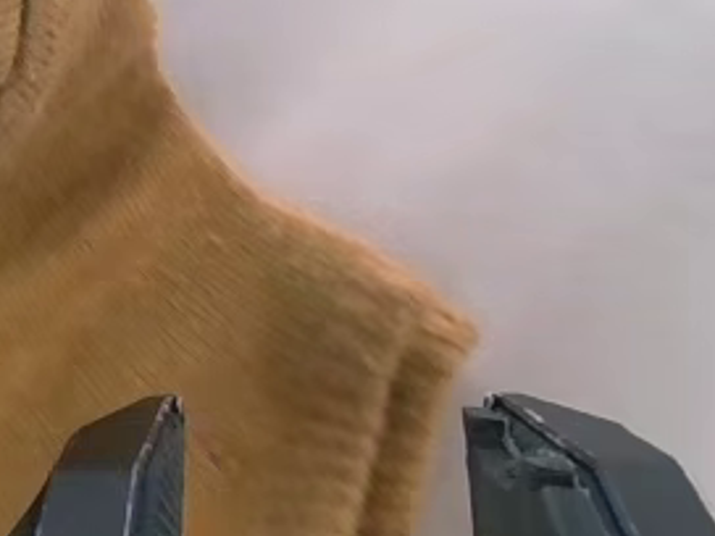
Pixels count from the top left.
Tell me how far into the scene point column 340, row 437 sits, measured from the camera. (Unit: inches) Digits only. 5.0
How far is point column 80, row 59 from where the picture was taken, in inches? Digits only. 4.8
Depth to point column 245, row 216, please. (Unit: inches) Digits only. 5.5
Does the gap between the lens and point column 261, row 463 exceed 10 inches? no
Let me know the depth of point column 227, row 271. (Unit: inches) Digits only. 5.4
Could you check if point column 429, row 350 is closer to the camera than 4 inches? no
